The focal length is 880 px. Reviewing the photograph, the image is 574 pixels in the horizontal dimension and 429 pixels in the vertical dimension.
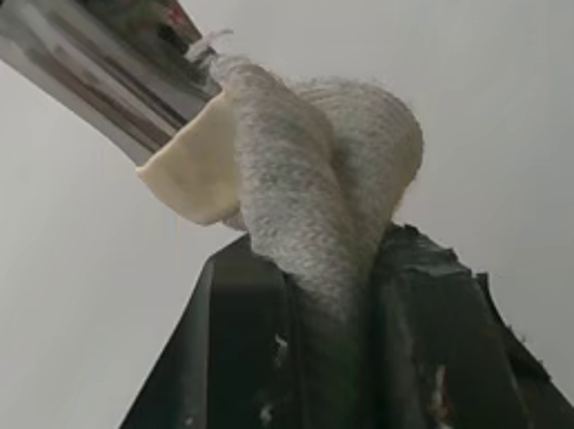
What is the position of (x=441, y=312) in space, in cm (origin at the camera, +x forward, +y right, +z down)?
(7.5, 1.3, 0.8)

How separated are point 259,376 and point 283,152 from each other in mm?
30

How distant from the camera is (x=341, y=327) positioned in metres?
0.08

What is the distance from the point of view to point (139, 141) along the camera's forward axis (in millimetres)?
106

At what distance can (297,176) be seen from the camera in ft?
0.29

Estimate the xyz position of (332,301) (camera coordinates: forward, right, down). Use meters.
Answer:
(0.081, 0.004, 0.008)

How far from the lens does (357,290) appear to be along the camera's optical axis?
8.3 cm

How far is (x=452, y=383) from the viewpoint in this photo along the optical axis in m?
0.07

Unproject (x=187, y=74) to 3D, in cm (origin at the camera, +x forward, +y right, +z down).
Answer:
(10.4, -1.2, -1.7)

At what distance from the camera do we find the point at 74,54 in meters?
0.10

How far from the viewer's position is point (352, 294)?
8.2cm

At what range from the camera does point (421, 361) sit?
0.07 meters

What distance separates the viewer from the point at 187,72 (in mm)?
103
